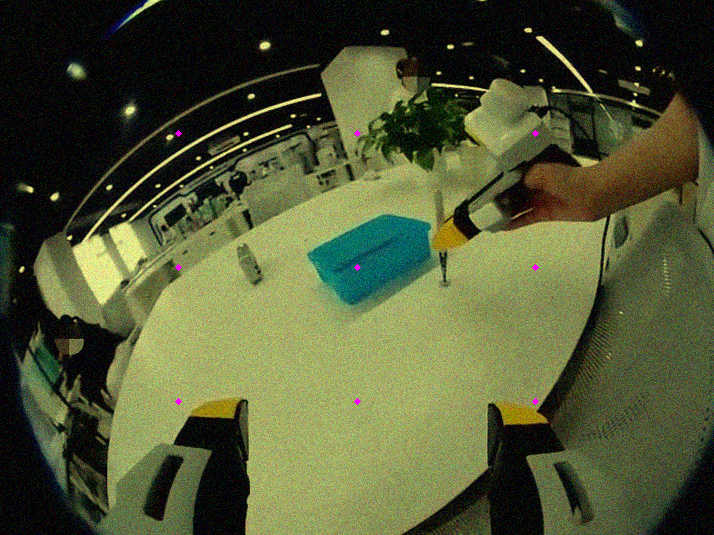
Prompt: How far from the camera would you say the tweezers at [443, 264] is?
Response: Somewhere near 29.5cm.

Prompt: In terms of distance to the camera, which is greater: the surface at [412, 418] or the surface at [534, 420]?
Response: the surface at [412, 418]

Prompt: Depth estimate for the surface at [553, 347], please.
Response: Approximately 17.7cm.

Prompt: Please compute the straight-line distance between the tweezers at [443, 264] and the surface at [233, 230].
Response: Roughly 269.3cm in a straight line.

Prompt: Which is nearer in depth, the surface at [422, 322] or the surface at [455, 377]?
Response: Closer: the surface at [455, 377]

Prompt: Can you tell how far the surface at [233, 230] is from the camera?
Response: It's about 232.2cm away.

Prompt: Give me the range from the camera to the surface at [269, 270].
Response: Somewhere near 51.1cm.

